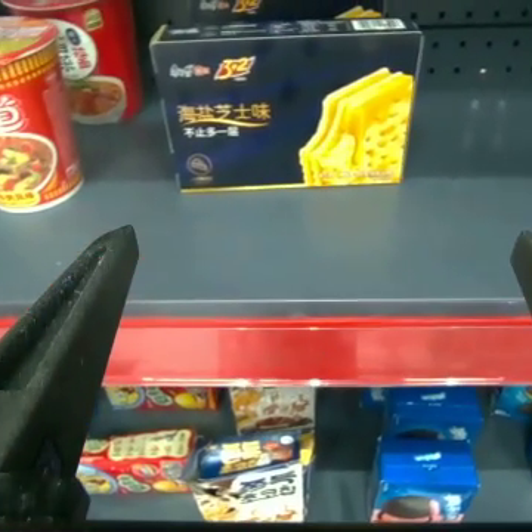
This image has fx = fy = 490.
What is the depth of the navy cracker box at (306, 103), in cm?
29.0
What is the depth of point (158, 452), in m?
0.504
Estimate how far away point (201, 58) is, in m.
0.268
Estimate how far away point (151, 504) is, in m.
0.536
